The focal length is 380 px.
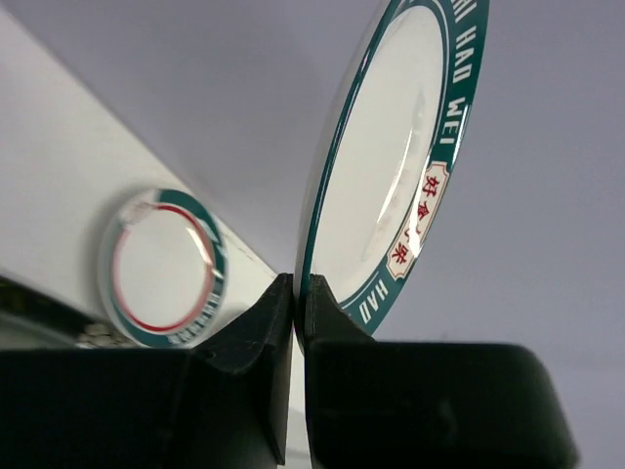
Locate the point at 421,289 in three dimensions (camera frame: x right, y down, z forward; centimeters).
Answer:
(19.6, 9.3, 70.4)

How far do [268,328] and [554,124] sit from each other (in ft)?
1.35

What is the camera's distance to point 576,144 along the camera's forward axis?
1.315ft

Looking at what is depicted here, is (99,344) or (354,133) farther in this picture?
(99,344)

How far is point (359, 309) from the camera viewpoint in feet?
0.69

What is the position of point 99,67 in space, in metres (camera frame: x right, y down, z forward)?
(-0.219, -0.173, 0.382)

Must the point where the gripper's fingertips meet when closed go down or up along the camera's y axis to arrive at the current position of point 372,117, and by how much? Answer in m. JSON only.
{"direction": "up", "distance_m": 0.067}

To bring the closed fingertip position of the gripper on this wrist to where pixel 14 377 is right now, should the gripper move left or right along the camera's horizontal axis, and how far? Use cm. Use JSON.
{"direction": "left", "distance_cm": 2.0}

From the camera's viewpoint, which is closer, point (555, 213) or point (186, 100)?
point (186, 100)

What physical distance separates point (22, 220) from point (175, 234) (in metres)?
0.18

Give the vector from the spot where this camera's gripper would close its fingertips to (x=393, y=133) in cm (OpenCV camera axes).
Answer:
(4.3, -6.6, 3.1)

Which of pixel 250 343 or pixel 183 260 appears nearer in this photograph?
pixel 250 343

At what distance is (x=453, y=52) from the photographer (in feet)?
0.60

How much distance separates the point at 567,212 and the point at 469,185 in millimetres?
145

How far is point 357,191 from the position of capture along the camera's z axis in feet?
0.58

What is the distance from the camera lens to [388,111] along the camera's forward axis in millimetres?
168

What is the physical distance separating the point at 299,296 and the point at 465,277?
0.58m

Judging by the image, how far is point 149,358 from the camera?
34 mm

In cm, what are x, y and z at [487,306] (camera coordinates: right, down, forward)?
(33.0, 12.8, 72.6)

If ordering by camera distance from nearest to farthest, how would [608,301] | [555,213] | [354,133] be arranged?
[354,133], [555,213], [608,301]

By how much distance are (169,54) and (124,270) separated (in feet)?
0.78

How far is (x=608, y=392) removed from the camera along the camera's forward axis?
855 mm

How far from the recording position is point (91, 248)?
401 millimetres

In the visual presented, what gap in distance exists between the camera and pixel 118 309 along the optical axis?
1.379 ft

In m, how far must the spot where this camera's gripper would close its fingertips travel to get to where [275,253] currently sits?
0.52

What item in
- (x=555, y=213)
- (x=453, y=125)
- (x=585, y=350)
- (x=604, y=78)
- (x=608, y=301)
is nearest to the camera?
(x=453, y=125)

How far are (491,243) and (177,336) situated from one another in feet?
1.49
